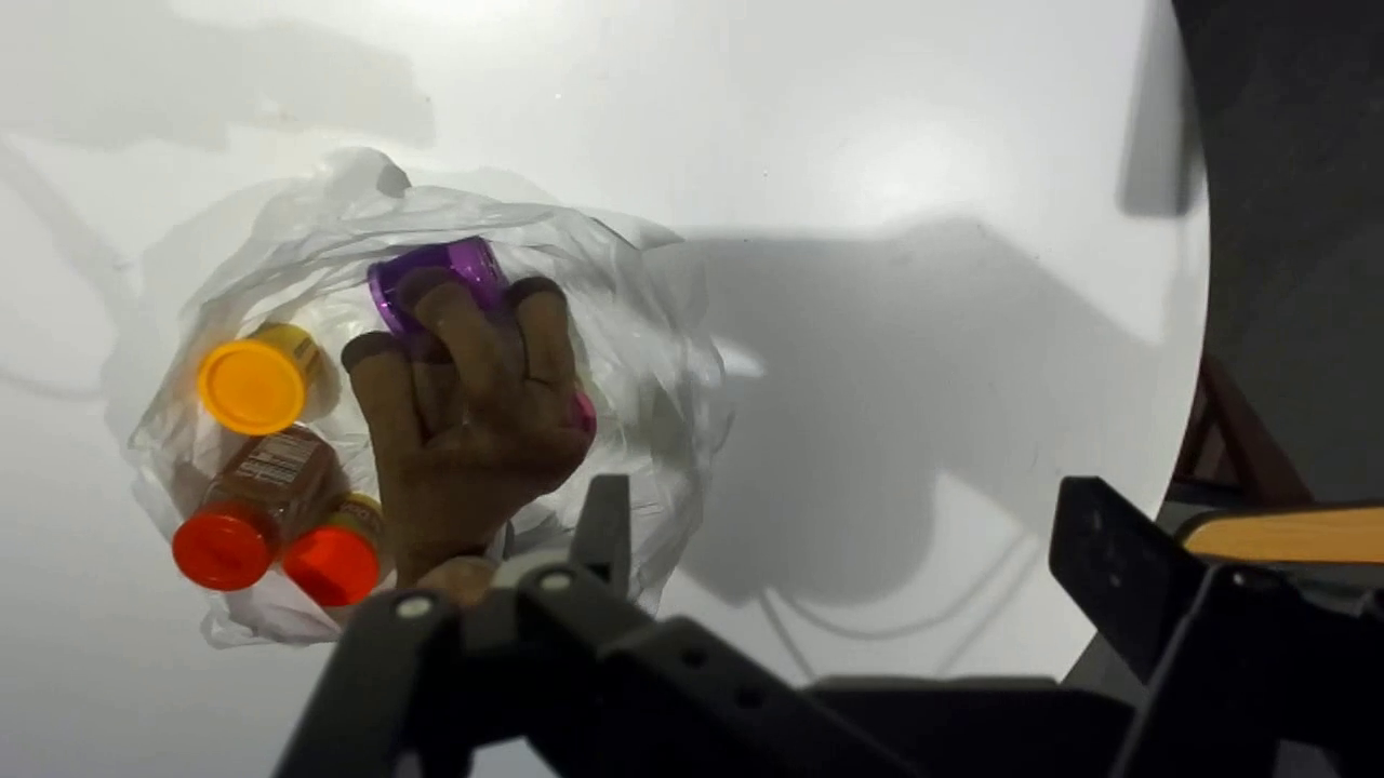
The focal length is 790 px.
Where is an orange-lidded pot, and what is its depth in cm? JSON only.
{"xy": [251, 386], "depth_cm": 40.8}
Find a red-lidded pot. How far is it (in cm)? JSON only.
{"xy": [331, 564], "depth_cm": 44.8}
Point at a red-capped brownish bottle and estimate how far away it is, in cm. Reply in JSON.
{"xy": [277, 477], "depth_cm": 41.6}
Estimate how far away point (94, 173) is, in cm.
40.9
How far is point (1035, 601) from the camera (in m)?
0.596
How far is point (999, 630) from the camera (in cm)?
60.4
